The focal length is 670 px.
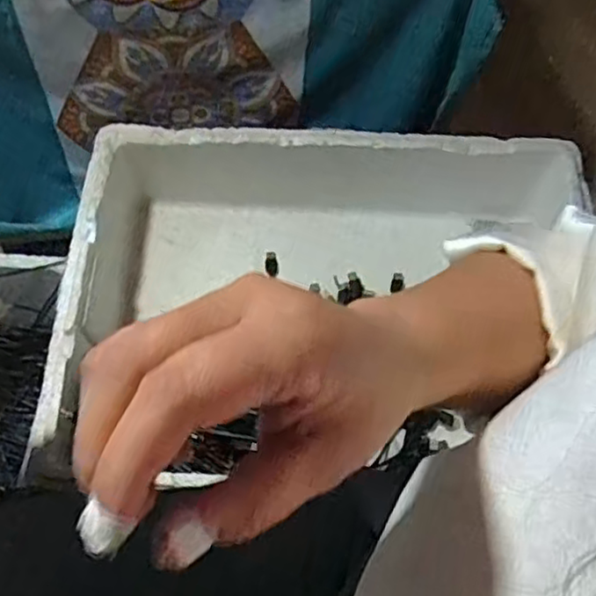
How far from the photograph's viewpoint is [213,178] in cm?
86.8

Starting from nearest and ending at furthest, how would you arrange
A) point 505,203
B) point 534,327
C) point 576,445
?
point 576,445 < point 534,327 < point 505,203

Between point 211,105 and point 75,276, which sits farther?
point 211,105

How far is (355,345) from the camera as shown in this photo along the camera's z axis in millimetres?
213

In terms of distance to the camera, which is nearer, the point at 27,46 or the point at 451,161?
the point at 27,46

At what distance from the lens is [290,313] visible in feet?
0.637

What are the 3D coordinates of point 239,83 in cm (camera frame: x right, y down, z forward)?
(-7.3, -26.8, 83.2)

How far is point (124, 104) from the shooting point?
823 mm

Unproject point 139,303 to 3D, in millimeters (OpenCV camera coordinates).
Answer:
(-208, 7, 878)

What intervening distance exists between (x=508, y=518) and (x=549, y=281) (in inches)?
4.88

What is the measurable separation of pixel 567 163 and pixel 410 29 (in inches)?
10.07

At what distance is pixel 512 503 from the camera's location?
0.862 ft

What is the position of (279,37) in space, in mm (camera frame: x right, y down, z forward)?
(-22, -316, 809)

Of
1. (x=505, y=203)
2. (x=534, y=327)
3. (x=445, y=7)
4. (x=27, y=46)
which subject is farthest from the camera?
(x=505, y=203)

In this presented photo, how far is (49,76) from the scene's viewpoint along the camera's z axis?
0.766m

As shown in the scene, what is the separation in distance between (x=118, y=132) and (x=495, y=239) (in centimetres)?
57.5

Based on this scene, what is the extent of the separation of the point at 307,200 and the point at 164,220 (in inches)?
7.68

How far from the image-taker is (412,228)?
3.021ft

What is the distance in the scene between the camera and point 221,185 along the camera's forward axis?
0.883 meters

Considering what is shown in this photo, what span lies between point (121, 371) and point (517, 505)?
163mm

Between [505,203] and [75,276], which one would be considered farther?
[505,203]

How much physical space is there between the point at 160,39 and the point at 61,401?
16.22 inches

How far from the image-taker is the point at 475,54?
86.4 cm
